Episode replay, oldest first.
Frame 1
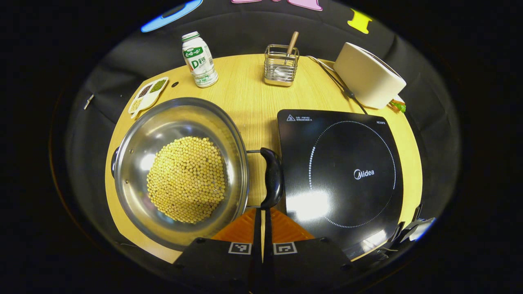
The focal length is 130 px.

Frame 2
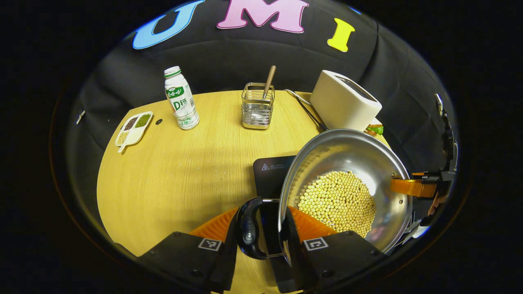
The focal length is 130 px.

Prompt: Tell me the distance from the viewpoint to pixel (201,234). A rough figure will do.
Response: 3 inches

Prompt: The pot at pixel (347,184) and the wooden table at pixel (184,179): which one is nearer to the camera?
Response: The pot

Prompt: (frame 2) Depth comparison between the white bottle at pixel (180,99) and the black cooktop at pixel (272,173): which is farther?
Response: The white bottle

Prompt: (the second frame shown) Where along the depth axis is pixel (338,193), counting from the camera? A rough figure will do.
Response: 7 inches

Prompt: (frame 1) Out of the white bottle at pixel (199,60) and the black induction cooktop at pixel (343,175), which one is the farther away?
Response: The white bottle

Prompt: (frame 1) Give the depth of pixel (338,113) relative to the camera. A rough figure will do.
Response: 7 inches

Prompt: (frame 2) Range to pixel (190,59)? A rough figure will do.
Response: 13 inches

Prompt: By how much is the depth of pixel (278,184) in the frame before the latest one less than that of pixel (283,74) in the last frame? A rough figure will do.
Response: 15 inches

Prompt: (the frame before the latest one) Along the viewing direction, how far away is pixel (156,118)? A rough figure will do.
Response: 7 inches

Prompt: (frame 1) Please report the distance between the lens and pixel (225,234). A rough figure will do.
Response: 3 inches

